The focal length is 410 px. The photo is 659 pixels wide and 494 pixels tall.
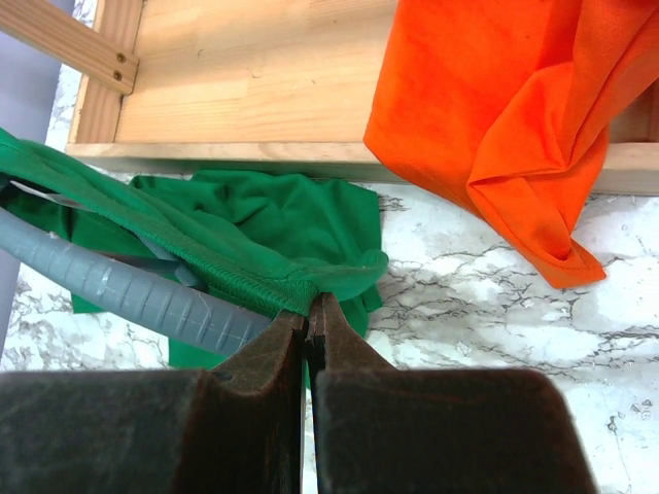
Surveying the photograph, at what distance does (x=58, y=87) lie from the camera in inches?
23.08

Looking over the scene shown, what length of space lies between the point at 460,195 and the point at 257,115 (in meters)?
0.231

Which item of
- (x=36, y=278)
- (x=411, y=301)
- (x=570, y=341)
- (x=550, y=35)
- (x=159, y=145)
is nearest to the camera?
(x=550, y=35)

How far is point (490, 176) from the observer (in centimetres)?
23.8

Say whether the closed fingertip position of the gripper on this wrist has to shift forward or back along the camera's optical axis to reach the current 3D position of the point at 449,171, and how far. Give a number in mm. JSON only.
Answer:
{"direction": "forward", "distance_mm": 116}

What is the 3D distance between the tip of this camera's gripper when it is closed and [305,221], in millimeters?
207

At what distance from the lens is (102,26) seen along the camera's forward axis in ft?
1.543

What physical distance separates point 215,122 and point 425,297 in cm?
28.5

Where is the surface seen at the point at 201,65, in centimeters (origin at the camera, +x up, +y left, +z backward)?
(20.6, 14.6, -45.1)

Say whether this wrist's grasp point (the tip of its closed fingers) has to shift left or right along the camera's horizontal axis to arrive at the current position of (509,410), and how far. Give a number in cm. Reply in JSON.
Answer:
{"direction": "right", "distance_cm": 2.1}

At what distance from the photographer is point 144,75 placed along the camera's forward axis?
493 millimetres

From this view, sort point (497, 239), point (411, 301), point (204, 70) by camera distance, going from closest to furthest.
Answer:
point (497, 239) < point (411, 301) < point (204, 70)

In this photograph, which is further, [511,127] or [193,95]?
[193,95]

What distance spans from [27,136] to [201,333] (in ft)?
2.095

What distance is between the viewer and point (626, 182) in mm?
243

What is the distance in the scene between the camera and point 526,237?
9.43 inches

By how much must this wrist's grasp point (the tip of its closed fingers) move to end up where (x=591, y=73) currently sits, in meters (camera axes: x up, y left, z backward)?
(0.099, -0.127, -0.036)

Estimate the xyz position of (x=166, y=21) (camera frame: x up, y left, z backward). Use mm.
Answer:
(277, 201, -488)

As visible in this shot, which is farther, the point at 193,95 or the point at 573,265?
the point at 193,95

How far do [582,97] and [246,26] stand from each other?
13.96 inches

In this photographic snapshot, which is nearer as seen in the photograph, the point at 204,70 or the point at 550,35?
the point at 550,35

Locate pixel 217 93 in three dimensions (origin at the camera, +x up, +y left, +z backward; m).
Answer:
(0.168, 0.122, -0.434)

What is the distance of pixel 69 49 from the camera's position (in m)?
0.429

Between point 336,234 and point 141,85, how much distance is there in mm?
343

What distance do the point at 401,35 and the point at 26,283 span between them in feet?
1.909

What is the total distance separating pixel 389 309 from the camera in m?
0.326

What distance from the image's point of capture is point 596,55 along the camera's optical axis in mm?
179
